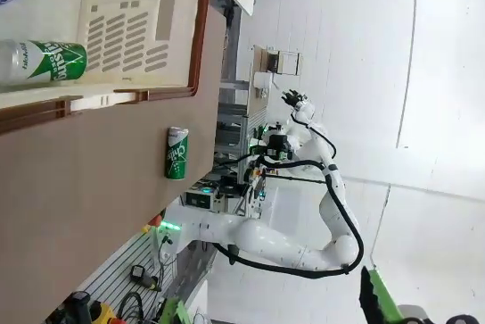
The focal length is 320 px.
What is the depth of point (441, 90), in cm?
369.3
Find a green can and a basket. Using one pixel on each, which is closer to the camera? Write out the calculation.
Green can: pixel (176, 153), depth ≈ 80.1 cm
Basket: pixel (120, 26), depth ≈ 37.3 cm
Depths: 37.3 < 80.1
Closer to the camera: basket
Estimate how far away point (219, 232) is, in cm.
112.1
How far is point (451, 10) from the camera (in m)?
3.244
